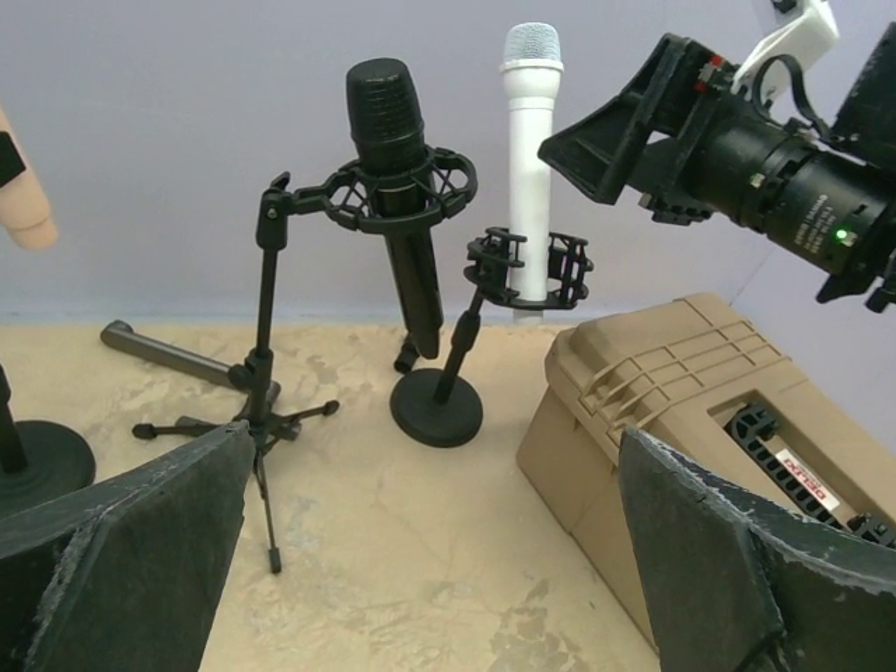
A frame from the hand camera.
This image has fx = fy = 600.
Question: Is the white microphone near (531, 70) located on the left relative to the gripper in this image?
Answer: no

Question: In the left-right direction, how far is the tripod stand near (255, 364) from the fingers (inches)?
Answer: left 6.3 inches

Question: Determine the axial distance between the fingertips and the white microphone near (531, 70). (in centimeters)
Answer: around 37.0 centimeters

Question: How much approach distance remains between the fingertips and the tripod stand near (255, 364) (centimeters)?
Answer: around 22.2 centimeters

